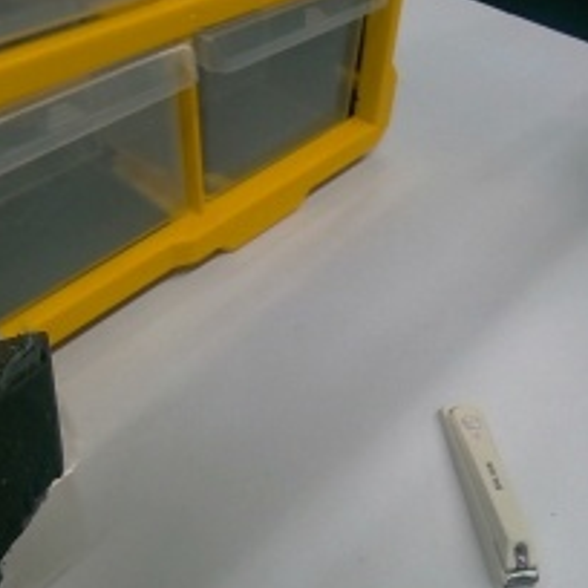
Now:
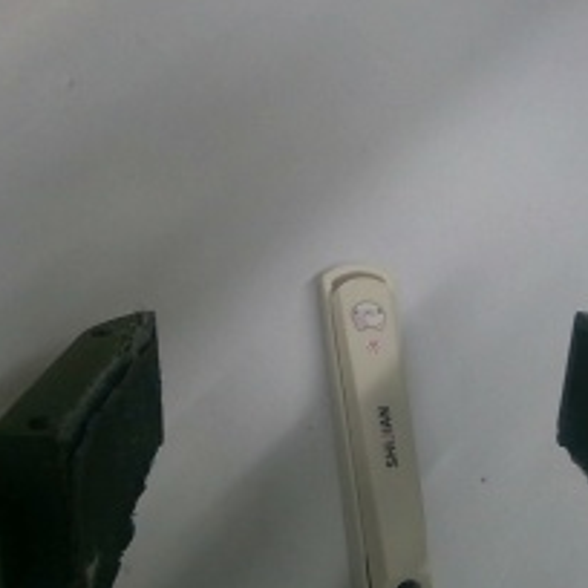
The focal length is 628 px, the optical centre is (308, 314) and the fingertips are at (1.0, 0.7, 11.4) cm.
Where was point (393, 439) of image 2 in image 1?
[497, 477]
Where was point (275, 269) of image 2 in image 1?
[407, 414]
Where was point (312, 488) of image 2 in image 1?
[454, 516]
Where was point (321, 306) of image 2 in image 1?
[443, 423]
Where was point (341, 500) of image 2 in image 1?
[472, 522]
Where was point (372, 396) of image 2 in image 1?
[481, 458]
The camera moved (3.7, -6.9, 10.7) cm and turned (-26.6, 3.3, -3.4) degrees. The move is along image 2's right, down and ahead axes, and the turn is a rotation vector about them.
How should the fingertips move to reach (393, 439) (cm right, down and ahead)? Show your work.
Match in image 1: (497, 477)
Lens distortion: small
Corrected for the turn = (497, 477) rotated by (26.6, -3.3, 3.4) degrees = (454, 189)
Parallax in y = 189 - 439 = -250 px
Pixels from centre = 189 - 314 = -125 px
Depth = (focal length * move down - pixels from centre * move ahead) / parallax = (628 * (-6.9) - (-125) * 10.7) / (-250) = (-4333.2 - (-1337.5)) / (-250) = -2995.7 / (-250) = 12.0 cm
Right of the camera = (x - centre x) * depth / focal length = (393 - 308) * 12.0 / 628 = 1.6 cm
Down from the camera = (y - centre y) * depth / focal length = (439 - 314) * 12.0 / 628 = 2.4 cm
Offset = (right, down, depth) - fingertips = (1.6, 2.4, 12.0) - (1.0, 0.7, 11.4) = (0.6, 1.7, 0.6) cm
Would the fingertips close on that exact spot? maybe
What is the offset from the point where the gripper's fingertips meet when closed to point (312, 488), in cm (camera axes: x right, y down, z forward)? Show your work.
Match in image 1: (454, 516)
Lens distortion: small
Corrected for the turn = (454, 516) rotated by (26.6, -3.3, 3.4) degrees = (408, 223)
Parallax in y = 223 - 488 = -265 px
Pixels from centre = 223 - 314 = -91 px
Depth = (focal length * move down - pixels from centre * move ahead) / parallax = (628 * (-6.9) - (-91) * 10.7) / (-265) = (-4333.2 - (-973.7)) / (-265) = -3359.5 / (-265) = 12.7 cm
Right of the camera = (x - centre x) * depth / focal length = (312 - 308) * 12.7 / 628 = 0.1 cm
Down from the camera = (y - centre y) * depth / focal length = (488 - 314) * 12.7 / 628 = 3.5 cm
Offset = (right, down, depth) - fingertips = (0.1, 3.5, 12.7) - (1.0, 0.7, 11.4) = (-0.9, 2.8, 1.3) cm
Would the fingertips close on that exact spot? no
